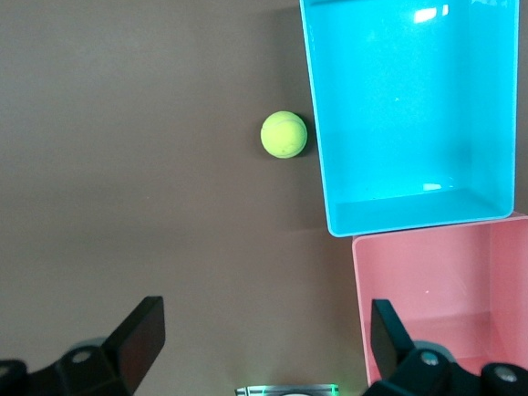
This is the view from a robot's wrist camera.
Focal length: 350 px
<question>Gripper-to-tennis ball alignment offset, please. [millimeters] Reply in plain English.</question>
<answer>Approximately 1 millimetre right and 83 millimetres up.</answer>
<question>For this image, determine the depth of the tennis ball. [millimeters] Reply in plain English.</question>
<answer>Maybe 494 millimetres.</answer>
